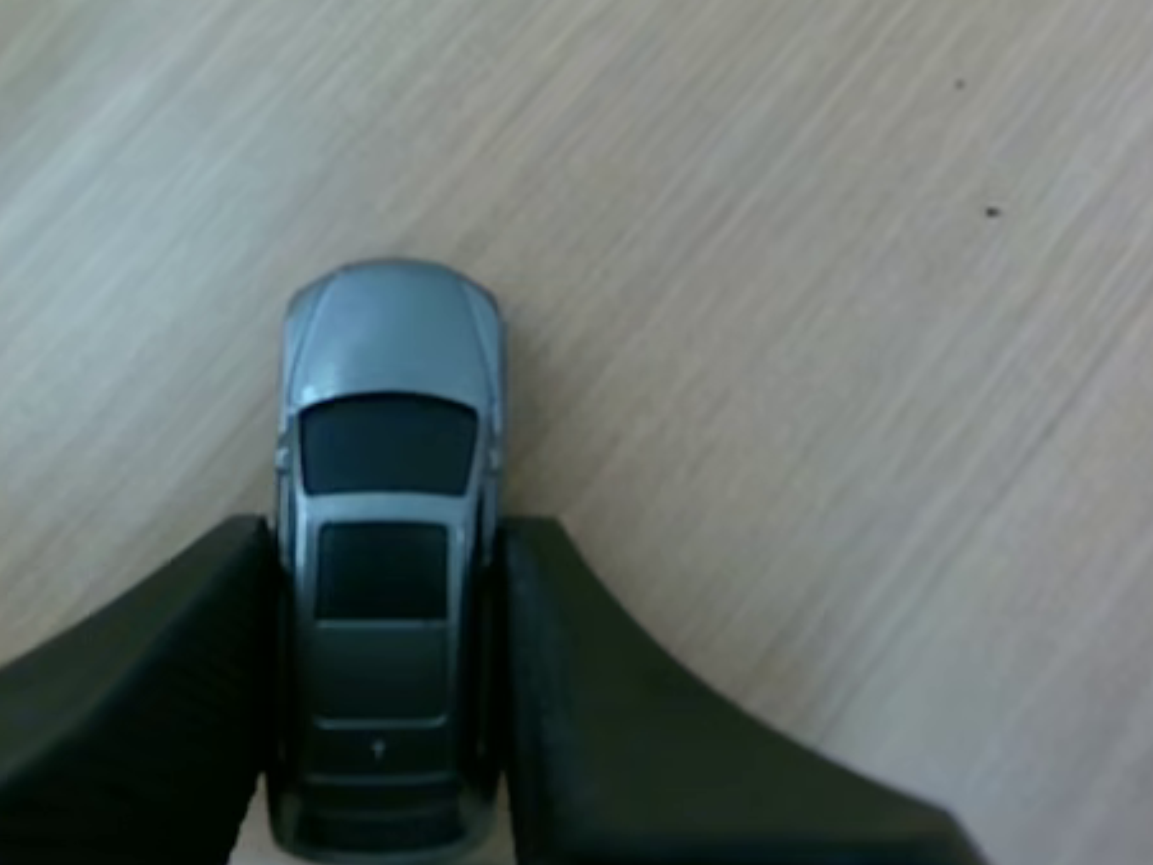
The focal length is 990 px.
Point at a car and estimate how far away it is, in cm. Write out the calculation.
Position in the image: (391, 422)
Opposite edges: (281, 560), (493, 565)
Size in pixels = √((493 - 281)² + (565 - 560)²) = 212 px
Physical size ≈ 2.2 cm
Distance from the camera = focal length × physical size / size in pixels = 990 × 2.2 / 212 = 10.3 cm
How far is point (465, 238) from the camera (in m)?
0.12
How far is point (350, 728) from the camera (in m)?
0.10
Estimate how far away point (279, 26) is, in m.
0.12
